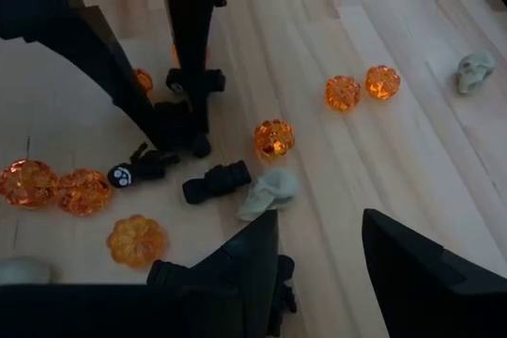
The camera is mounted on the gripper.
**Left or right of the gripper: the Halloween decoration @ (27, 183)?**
Left.

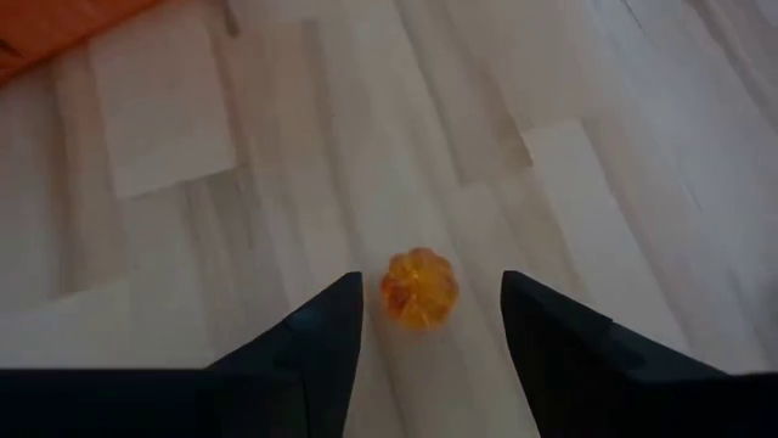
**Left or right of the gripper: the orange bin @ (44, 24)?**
Left.

